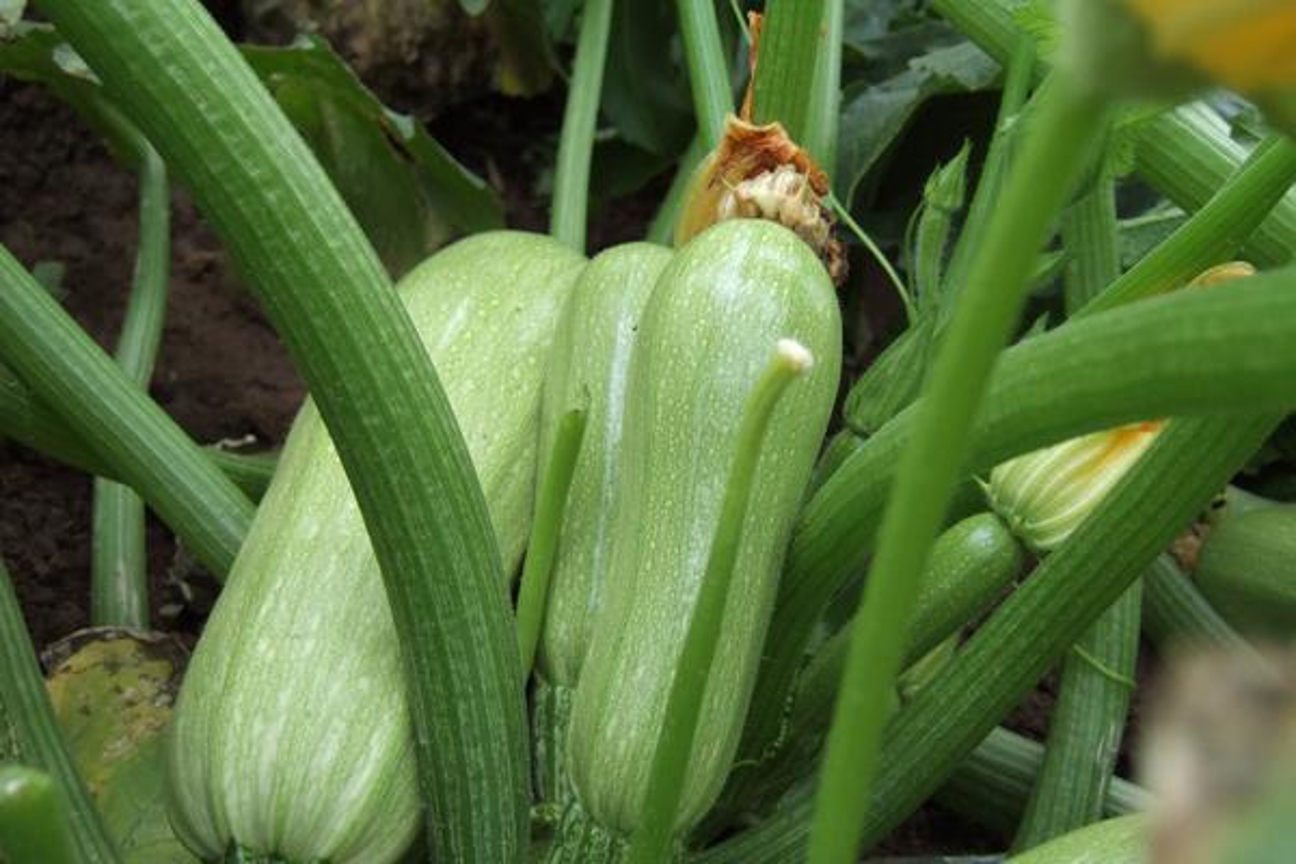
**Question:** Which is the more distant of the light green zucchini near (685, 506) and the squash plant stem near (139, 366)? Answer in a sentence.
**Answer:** I'd go with the squash plant stem.

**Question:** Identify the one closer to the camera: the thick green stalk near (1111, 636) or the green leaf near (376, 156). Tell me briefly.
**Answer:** The thick green stalk, I think.

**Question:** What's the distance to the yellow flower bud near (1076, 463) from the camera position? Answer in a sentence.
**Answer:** The yellow flower bud near (1076, 463) sits about 81.5 cm away.

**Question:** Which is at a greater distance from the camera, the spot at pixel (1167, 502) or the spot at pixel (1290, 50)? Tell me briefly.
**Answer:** Farther: the spot at pixel (1167, 502)

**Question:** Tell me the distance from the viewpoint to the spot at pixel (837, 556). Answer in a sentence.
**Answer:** I'd estimate 79.4 cm.

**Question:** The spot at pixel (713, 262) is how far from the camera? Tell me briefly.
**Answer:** Approximately 81.9 cm.

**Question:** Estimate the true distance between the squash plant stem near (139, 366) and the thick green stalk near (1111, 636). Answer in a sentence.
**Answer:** That's roughly 35.6 cm.

